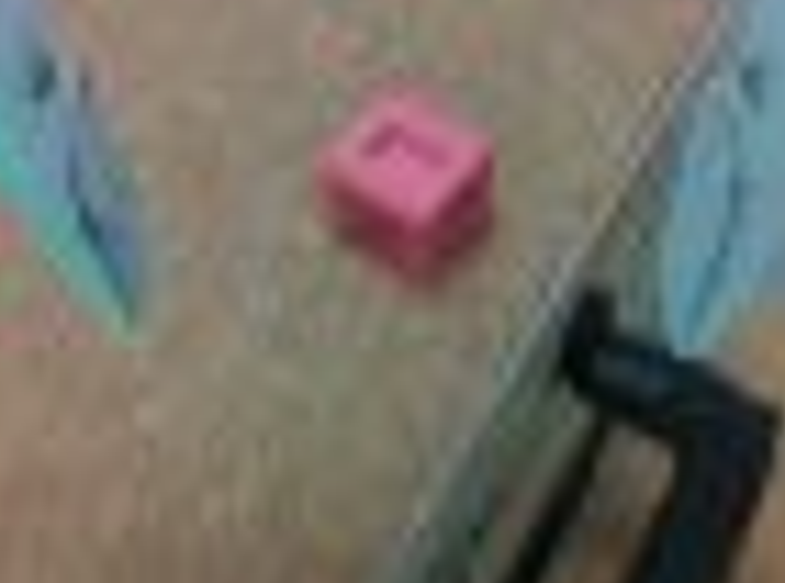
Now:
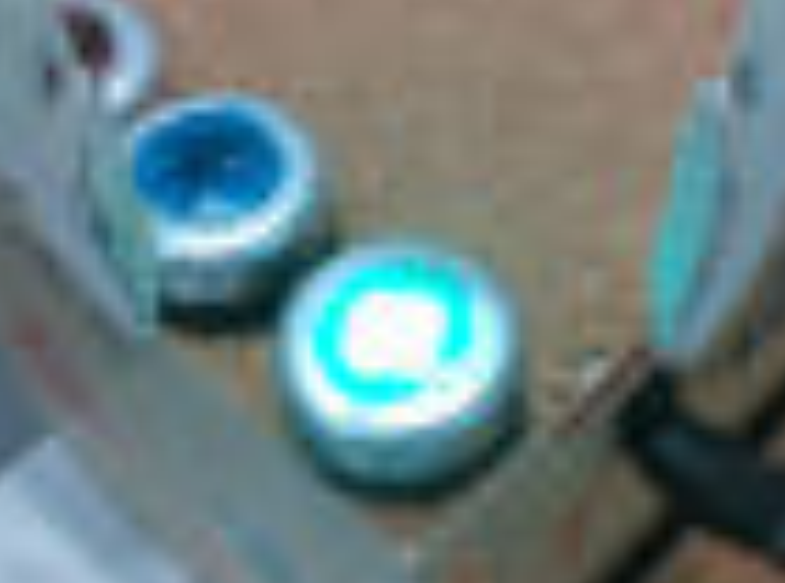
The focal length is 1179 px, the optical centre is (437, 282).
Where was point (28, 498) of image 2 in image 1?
out of view
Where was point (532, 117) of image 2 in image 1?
[36, 535]
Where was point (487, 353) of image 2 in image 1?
out of view
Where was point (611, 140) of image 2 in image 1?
[147, 550]
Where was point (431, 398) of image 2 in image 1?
out of view
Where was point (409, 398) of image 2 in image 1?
out of view
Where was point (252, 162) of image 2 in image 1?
out of view
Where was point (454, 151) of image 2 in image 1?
out of view
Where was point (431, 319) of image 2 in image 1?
out of view
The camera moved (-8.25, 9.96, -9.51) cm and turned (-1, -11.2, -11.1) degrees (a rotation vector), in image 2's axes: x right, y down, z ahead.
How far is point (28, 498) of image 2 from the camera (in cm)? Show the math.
Same point in image 1: out of view, so can't triangulate
Depth by eye ≈ 82.5 cm
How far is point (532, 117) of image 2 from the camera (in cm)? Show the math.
Same point in image 1: (36, 535)
Lens distortion: small
Corrected for the turn = (36, 535) rotated by (1, 11.2, 11.1) degrees = (243, 446)
Shift in y = 446 - 117 = 329 px
Pixels from centre = 446 - 282 = 164 px
Depth = (focal length * move down - pixels from centre * move ahead) / shift = (1179 * 9.96 - 164 * (-9.51)) / 329 = (11742.84 - (-1559.64)) / 329 = 13302.48 / 329 = 40.4 cm
